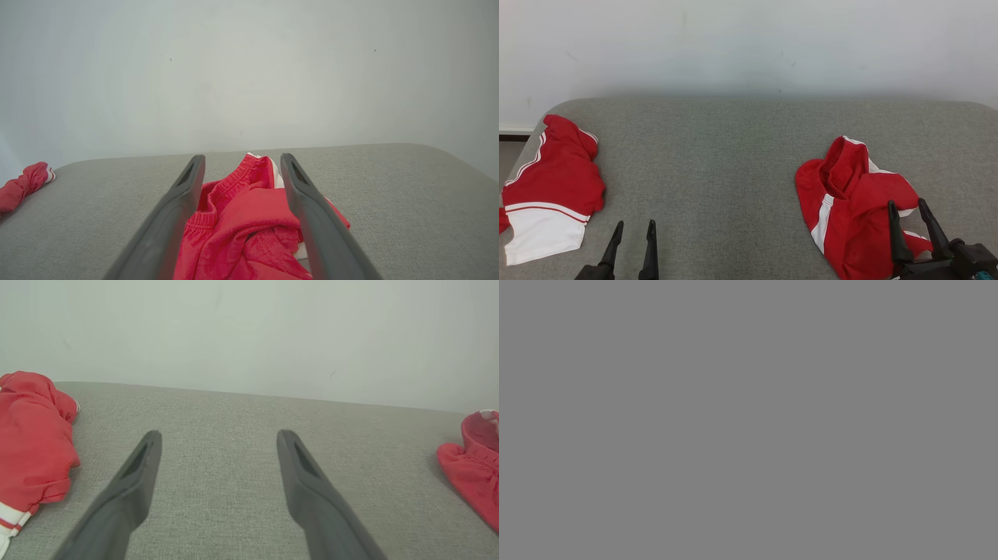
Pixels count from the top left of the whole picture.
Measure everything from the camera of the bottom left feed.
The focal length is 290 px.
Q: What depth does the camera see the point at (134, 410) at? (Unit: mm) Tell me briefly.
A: The point at (134, 410) sits about 361 mm away.
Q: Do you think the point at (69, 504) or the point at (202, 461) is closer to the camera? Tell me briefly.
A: The point at (69, 504) is nearer.
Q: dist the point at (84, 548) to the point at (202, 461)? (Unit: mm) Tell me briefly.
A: 228 mm
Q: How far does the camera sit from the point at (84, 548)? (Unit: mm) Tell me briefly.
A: Maybe 58 mm.
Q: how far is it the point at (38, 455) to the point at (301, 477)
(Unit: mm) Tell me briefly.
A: Approximately 225 mm.
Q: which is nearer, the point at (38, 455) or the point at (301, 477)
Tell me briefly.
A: The point at (301, 477).
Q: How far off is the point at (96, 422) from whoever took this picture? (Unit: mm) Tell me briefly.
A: The camera is 325 mm from the point at (96, 422).
